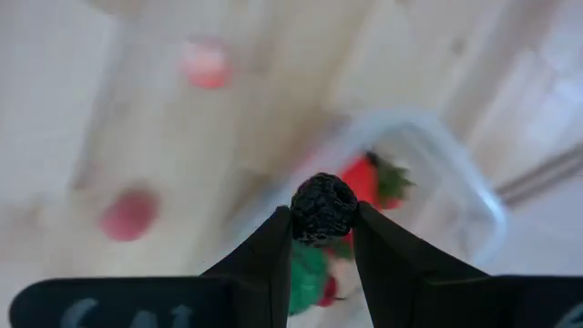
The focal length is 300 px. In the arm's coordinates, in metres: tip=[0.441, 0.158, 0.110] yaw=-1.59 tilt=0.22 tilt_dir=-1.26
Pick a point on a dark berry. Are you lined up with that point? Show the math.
Dark berry: pixel (324, 209)
Going straight down, the gripper lands at: (321, 218)
Error right in the image ≈ -0.001 m
Error up in the image ≈ 0.007 m
Image right, in the arm's axes = (cos(yaw), sin(yaw)) = (cos(-1.59), sin(-1.59)) = (-0.019, -1.000)
Image up, in the arm's axes = (-sin(yaw), cos(yaw)) = (1.000, -0.019)
Move = error right × image right + error up × image up = -0.001 × (-0.019, -1.000) + 0.007 × (1.000, -0.019) = (0.007, 0.001) m
Goal = tip + move = (0.441, 0.158) + (0.007, 0.001) = (0.448, 0.159) m
Distance to move = √(0.007² + 0.001²) = 0.007 m
Lined up (within 0.02 m)? 0.007 < 0.02, so yes
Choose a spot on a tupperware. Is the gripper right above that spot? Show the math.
Tupperware: pixel (455, 173)
Going straight down, the gripper lands at: (321, 218)
Error right in the image ≈ 0.155 m
Error up in the image ≈ -0.027 m, after correcting for the viewing angle (in raw pixels, the point is above the landing spot)
Image right, in the arm's axes = (cos(yaw), sin(yaw)) = (cos(-1.59), sin(-1.59)) = (-0.019, -1.000)
Image up, in the arm's axes = (-sin(yaw), cos(yaw)) = (1.000, -0.019)
Move = error right × image right + error up × image up = 0.155 × (-0.019, -1.000) + (-0.027) × (1.000, -0.019) = (-0.030, -0.154) m
Goal = tip + move = (0.441, 0.158) + (-0.030, -0.154) = (0.411, 0.004) m
Distance to move = √((-0.030)² + (-0.154)²) = 0.157 m
Lined up (within 0.02 m)? 0.157 ≥ 0.02, so no
